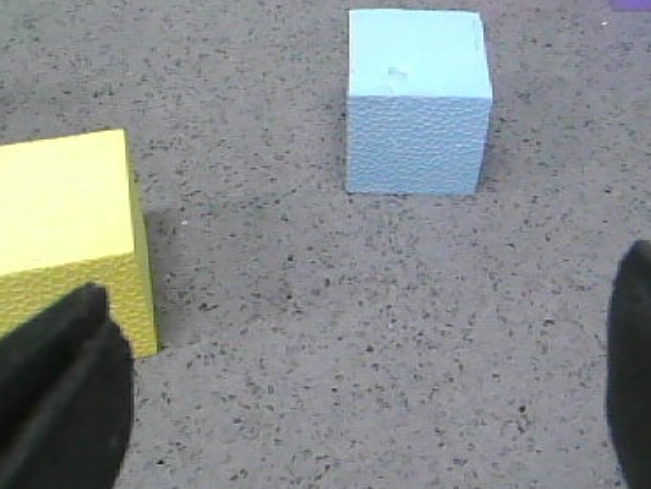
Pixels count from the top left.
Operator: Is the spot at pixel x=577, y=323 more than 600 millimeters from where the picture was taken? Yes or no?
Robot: no
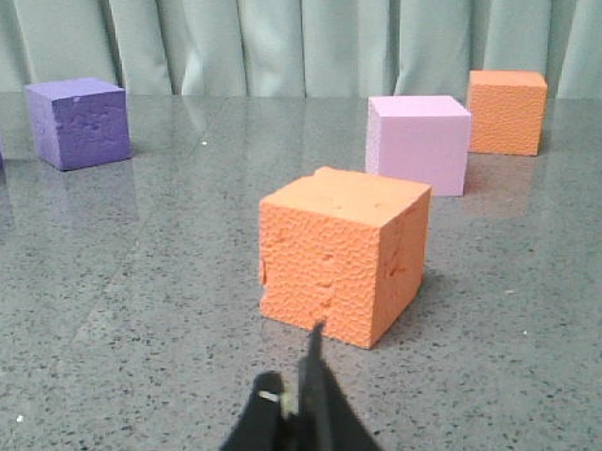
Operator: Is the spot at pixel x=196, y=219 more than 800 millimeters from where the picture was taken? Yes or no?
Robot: no
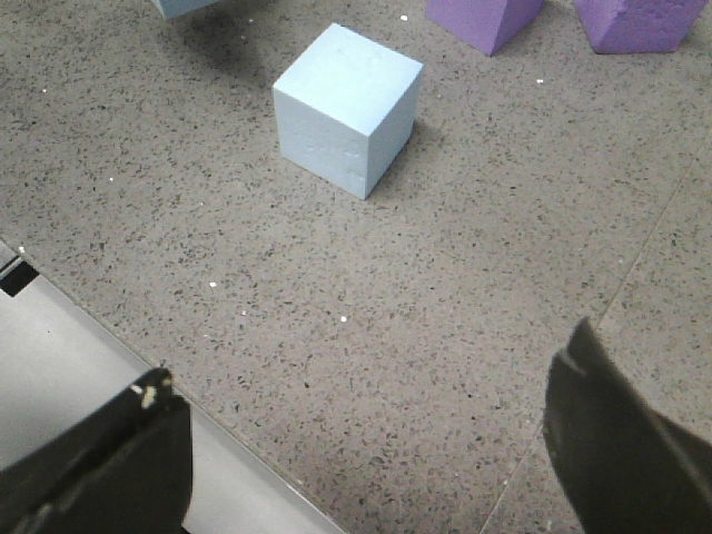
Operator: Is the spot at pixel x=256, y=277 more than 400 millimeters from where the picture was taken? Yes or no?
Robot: no
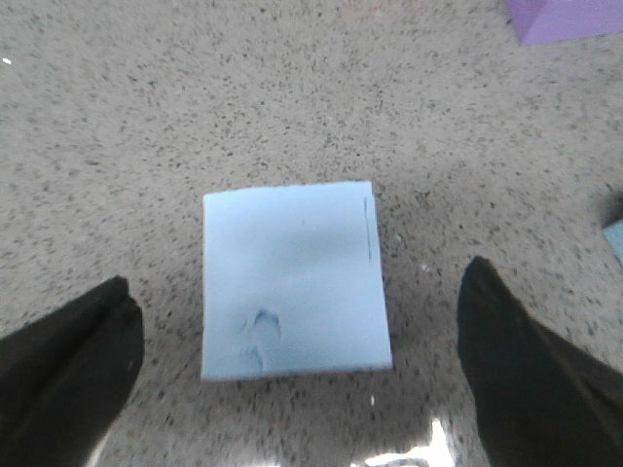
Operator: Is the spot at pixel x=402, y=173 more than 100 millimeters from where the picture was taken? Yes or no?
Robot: yes
